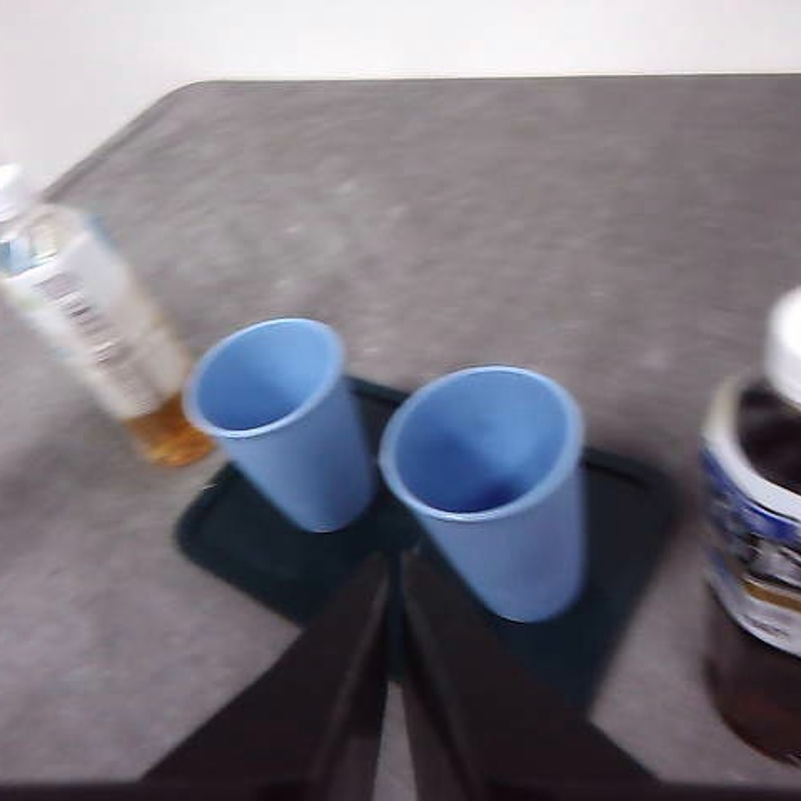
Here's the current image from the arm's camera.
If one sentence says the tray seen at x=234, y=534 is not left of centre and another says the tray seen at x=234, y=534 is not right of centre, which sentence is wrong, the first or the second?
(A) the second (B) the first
(B)

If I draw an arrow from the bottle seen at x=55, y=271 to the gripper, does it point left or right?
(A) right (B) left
(A)

